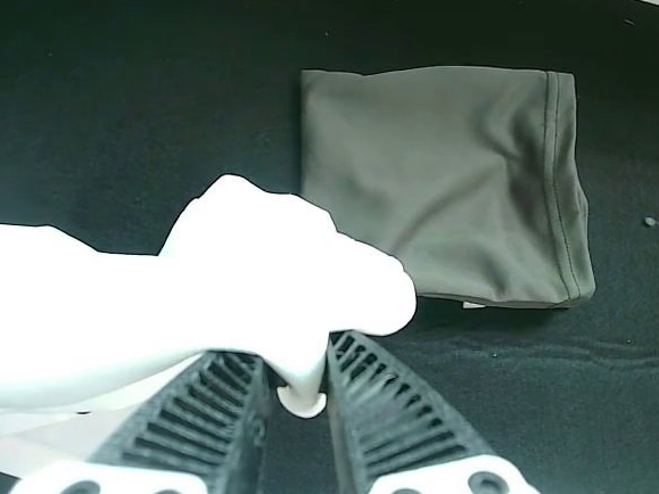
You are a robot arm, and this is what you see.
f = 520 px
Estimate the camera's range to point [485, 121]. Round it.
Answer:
approximately 33 cm
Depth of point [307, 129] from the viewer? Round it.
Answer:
approximately 32 cm
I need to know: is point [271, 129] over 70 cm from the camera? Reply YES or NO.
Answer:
NO
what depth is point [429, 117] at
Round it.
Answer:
approximately 32 cm
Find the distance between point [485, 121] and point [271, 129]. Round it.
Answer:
approximately 14 cm
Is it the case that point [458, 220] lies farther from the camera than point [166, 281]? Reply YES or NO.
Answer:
YES
